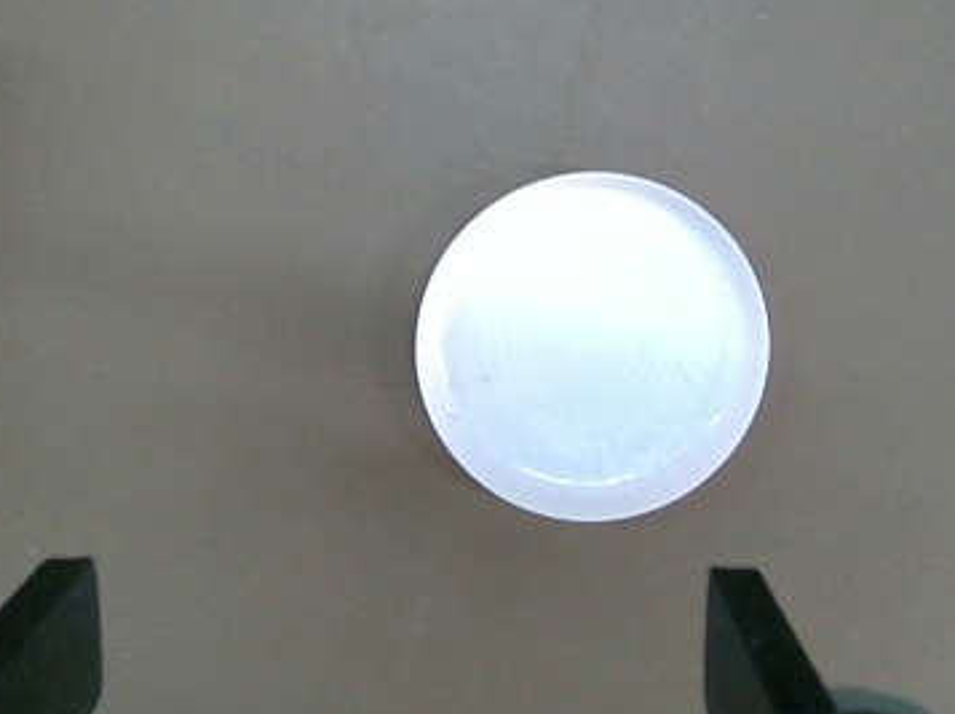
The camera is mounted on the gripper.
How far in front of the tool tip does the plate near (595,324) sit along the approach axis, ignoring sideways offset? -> Around 38.2 cm forward.
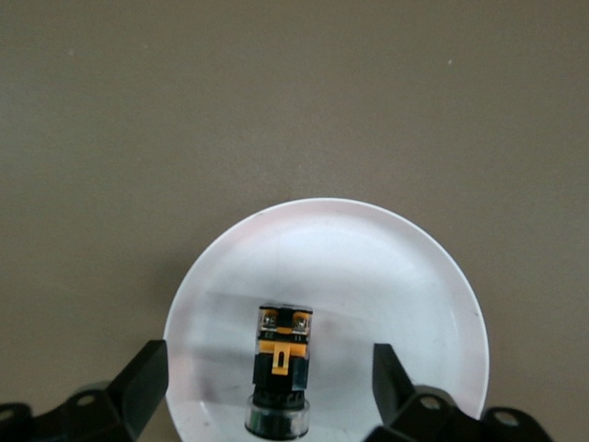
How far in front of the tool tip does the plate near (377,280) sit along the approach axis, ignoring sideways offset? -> Around 4.5 cm forward.
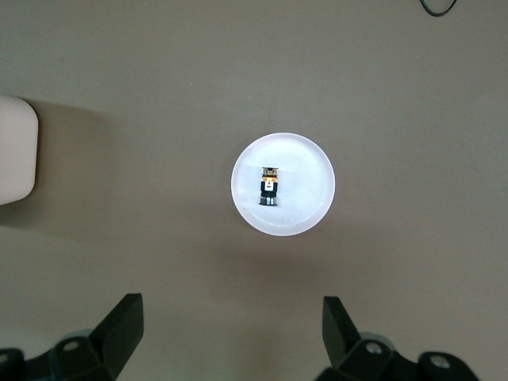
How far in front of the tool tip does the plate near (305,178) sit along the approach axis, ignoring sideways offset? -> Around 39.3 cm forward.
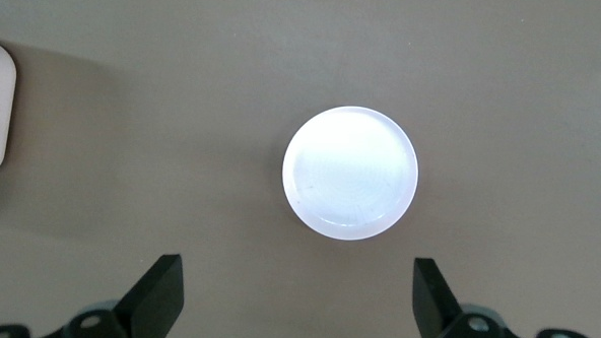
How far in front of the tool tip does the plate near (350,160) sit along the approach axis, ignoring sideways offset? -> Around 37.7 cm forward.
